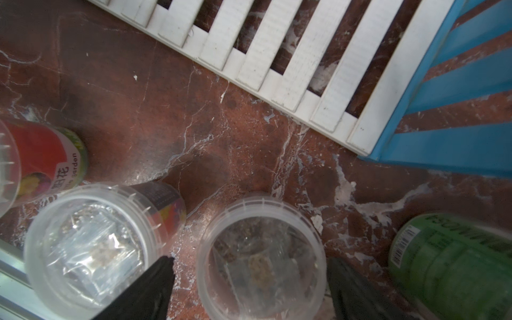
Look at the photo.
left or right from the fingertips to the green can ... Right
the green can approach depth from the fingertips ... 1.4 centimetres
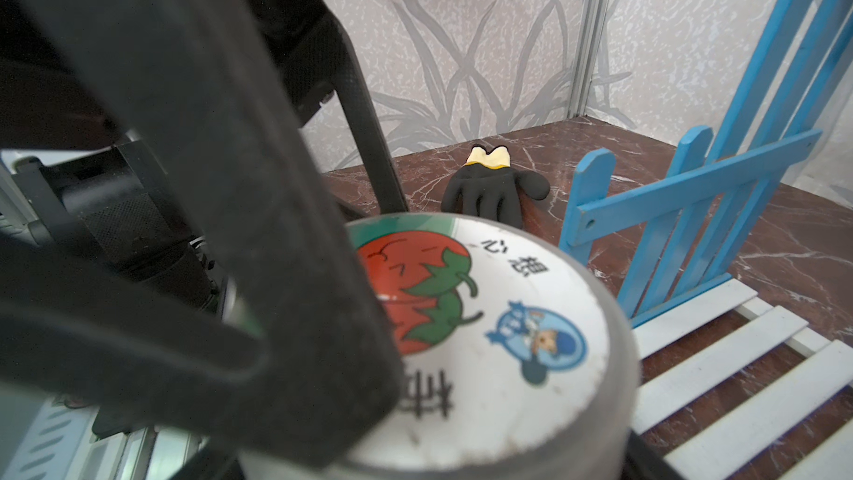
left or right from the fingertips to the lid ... Right
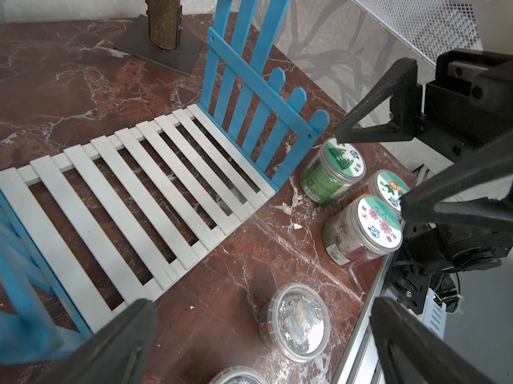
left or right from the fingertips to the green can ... Right
